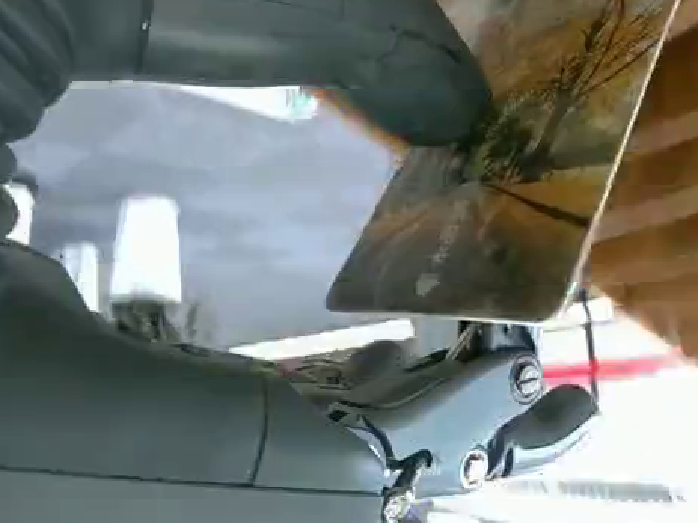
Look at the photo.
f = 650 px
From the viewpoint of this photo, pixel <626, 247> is 8.5 in away.
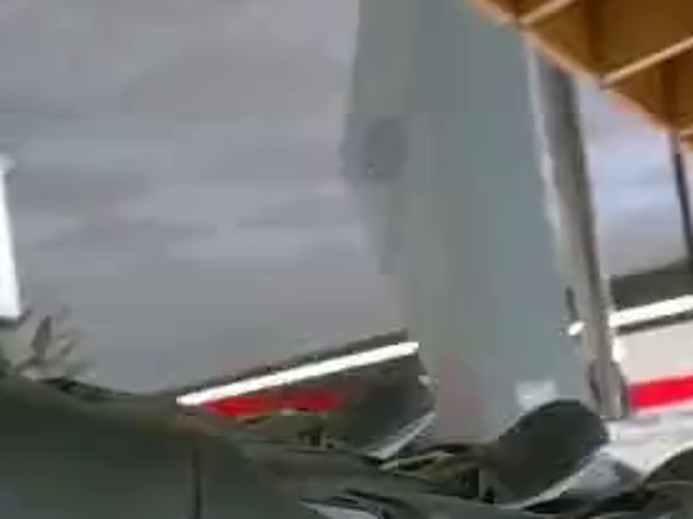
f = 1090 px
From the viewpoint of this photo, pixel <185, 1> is 79.7 in away.
